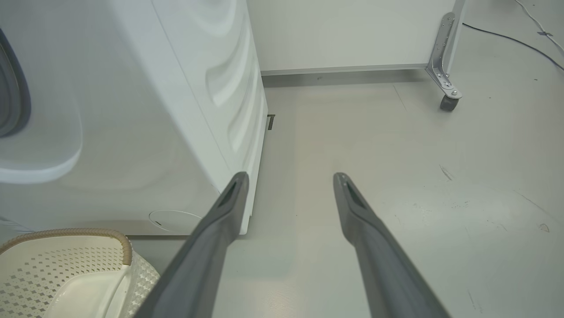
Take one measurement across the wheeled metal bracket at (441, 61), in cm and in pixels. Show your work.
True span ~ 24.2 cm
Edge pixels: (439, 29), (446, 109)
Span in pixels = sqrt((446 - 439)**2 + (109 - 29)**2) = 80 px
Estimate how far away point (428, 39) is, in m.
0.650
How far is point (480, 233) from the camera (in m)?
0.390
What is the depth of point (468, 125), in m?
0.587
